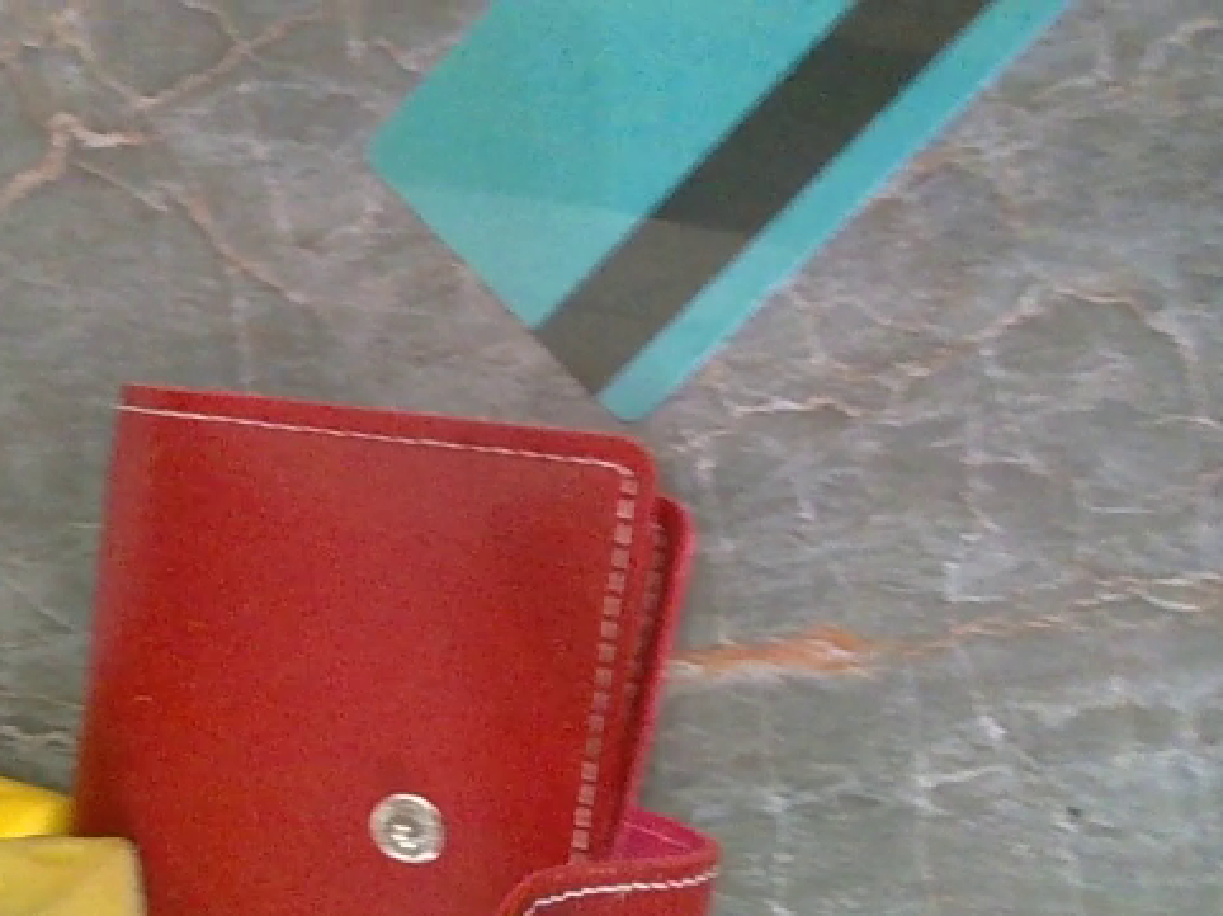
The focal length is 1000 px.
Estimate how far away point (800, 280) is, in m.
0.13
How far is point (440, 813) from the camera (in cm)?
12.5
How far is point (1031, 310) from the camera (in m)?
0.12
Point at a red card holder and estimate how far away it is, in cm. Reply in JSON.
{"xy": [381, 633], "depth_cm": 12.4}
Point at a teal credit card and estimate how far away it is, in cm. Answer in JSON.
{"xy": [635, 163], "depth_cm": 12.9}
